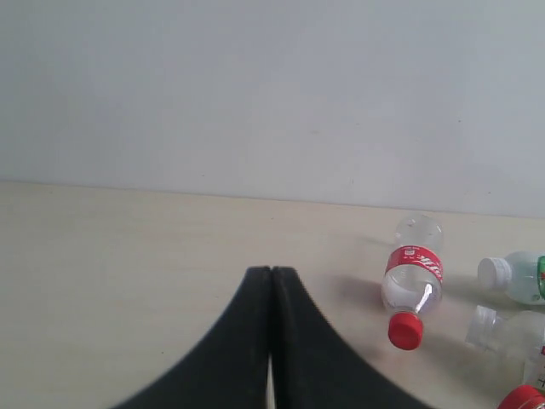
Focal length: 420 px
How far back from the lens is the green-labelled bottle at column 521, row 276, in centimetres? about 48.9 cm
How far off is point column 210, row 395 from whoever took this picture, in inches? about 2.4 in
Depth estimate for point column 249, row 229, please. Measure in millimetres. about 613 mm
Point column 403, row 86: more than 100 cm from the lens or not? nope
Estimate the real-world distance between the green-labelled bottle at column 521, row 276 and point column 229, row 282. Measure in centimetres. about 33.8 cm
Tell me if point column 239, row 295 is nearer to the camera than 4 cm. nope
